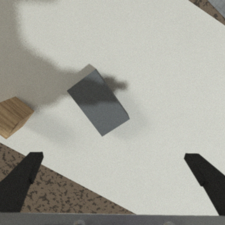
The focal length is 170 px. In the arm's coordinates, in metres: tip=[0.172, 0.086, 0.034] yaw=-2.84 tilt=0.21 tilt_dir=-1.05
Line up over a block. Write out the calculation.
Block: pixel (99, 103)
Spot straight below the gripper: (110, 112)
Error right in the picture ≈ -0.014 m
Error up in the picture ≈ 0.012 m
Picture right, in the arm's axes = (cos(yaw), sin(yaw)) = (cos(-2.84), sin(-2.84)) = (-0.955, -0.297)
Picture up, in the arm's axes = (-sin(yaw), cos(yaw)) = (0.297, -0.955)
Move = error right · picture right + error up · picture up = -0.014 · (-0.955, -0.297) + 0.012 · (0.297, -0.955) = (0.017, -0.007) m
Target = tip + move = (0.172, 0.086) + (0.017, -0.007) = (0.189, 0.079) m
Distance to move = √(0.017² + (-0.007)²) = 0.018 m
Lined up before the move (within 0.02 m)? 0.018 < 0.02, so yes
